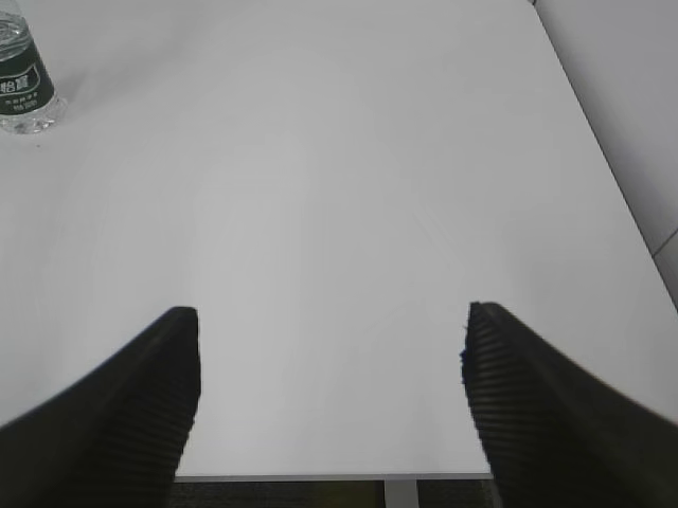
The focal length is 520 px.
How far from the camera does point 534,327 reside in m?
0.40

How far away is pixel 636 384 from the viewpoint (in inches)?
14.78

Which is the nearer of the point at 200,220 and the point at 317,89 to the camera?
the point at 200,220

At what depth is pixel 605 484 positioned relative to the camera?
64 mm

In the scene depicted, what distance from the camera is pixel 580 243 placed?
1.471 feet

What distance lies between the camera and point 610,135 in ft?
1.82

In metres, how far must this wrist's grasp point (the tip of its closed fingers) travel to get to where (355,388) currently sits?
0.25

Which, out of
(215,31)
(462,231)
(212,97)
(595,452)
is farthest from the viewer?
(215,31)

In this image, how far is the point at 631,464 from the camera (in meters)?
0.06

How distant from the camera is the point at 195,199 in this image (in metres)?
0.44

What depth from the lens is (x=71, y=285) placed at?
385mm

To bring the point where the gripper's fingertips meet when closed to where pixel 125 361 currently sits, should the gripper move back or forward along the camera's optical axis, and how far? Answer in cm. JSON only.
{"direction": "back", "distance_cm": 3.0}

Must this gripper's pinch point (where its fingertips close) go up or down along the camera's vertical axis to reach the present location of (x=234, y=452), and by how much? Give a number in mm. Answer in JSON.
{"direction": "down", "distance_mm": 110}

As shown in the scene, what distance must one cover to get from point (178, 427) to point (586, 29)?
2.119 feet

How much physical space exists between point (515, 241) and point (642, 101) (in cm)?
20.9

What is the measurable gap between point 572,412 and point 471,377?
4.1 cm

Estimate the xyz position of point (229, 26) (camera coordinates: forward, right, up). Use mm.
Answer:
(599, -129, 238)

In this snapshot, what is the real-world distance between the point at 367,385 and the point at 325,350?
3.8cm

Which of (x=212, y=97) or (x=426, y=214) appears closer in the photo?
(x=426, y=214)

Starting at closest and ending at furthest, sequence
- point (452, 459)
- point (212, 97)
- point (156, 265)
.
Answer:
point (452, 459), point (156, 265), point (212, 97)

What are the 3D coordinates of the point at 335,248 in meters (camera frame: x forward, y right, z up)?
(0.424, -0.005, -0.011)

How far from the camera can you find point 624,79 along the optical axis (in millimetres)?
535

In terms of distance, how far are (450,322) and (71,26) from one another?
51.4 cm

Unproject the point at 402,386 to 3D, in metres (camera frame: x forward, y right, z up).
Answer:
(0.360, 0.042, -0.105)

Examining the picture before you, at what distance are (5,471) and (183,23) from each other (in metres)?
0.61

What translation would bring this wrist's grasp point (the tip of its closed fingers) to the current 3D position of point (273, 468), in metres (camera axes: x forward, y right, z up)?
(0.201, -0.041, -0.119)

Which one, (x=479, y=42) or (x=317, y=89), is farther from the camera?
(x=479, y=42)
